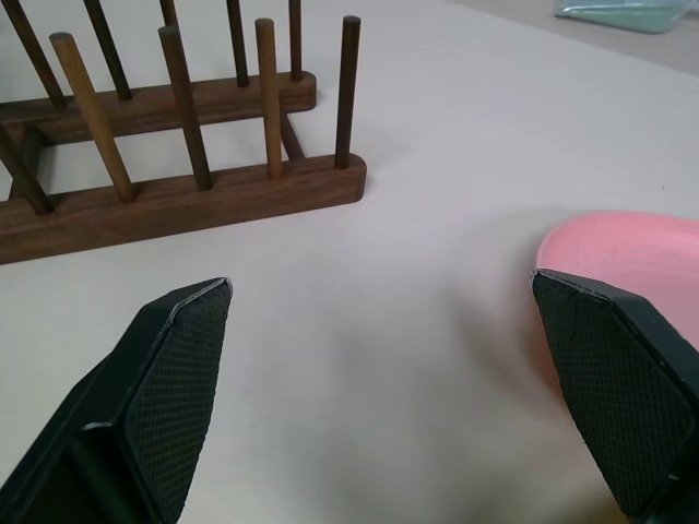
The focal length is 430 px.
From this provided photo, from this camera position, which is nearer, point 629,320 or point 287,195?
point 629,320

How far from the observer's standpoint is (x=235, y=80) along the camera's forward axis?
0.305 metres

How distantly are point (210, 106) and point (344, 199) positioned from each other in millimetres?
126

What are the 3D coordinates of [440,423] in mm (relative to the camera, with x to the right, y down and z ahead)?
(38, 63, 169)

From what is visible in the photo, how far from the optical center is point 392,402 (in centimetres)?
17.4

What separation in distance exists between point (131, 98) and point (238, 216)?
0.124m

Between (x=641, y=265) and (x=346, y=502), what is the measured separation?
0.638 ft

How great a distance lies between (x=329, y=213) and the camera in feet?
0.802

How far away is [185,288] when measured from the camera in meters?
0.087

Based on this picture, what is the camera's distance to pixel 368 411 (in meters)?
0.170

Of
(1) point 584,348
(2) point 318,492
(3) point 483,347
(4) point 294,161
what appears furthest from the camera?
(4) point 294,161

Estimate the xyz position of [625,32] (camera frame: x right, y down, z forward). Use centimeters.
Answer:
(30.6, -25.1, 46.6)

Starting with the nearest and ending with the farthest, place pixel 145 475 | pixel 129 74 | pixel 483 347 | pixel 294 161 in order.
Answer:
pixel 145 475 < pixel 483 347 < pixel 294 161 < pixel 129 74

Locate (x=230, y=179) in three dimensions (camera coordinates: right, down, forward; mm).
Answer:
(-60, -44, 229)

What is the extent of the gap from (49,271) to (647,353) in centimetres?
24.1

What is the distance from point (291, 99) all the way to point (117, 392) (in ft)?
0.895

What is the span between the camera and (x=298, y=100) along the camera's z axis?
300 millimetres

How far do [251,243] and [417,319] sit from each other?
0.094 meters

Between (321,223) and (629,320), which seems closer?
(629,320)

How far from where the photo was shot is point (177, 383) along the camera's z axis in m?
0.070

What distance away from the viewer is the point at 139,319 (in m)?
0.071

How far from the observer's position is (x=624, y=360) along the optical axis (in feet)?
0.227

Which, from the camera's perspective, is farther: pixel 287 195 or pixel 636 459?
pixel 287 195
